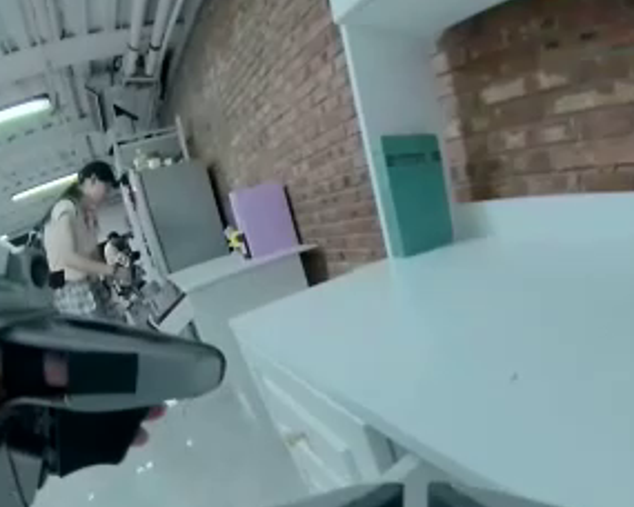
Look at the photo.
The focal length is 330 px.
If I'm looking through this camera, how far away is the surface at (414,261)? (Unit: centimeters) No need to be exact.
64
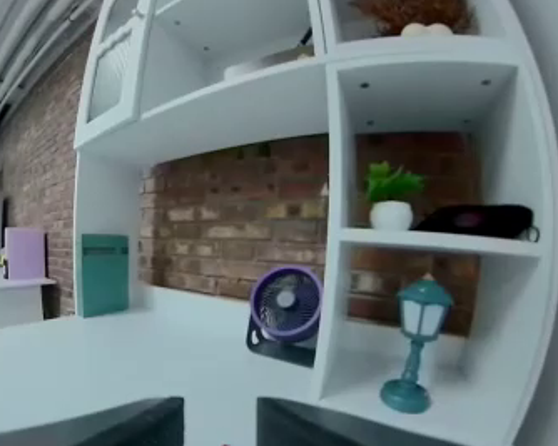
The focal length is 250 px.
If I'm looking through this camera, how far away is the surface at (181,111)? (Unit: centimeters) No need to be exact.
49
